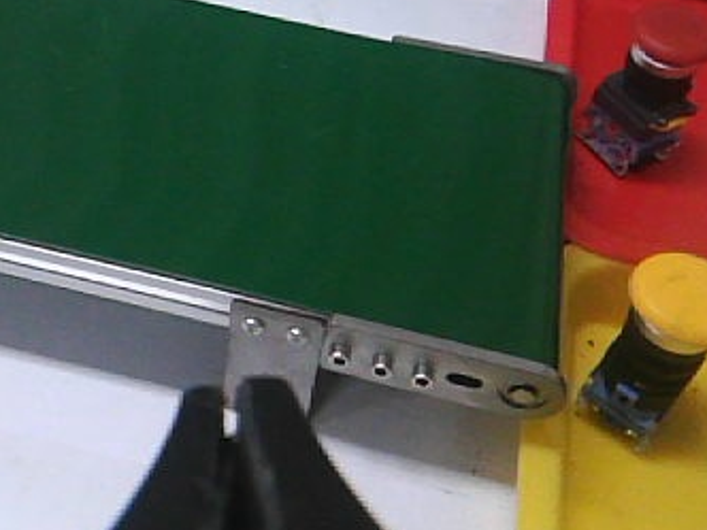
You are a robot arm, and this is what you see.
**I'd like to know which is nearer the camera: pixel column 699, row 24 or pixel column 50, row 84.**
pixel column 50, row 84

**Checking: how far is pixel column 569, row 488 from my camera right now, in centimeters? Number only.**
40.7

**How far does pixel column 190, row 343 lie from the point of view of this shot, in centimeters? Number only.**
42.6

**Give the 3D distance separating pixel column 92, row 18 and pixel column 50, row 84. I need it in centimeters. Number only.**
4.4

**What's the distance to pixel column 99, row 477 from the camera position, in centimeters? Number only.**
38.4

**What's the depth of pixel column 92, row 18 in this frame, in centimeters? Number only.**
43.3

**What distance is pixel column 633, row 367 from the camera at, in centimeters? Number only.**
39.5

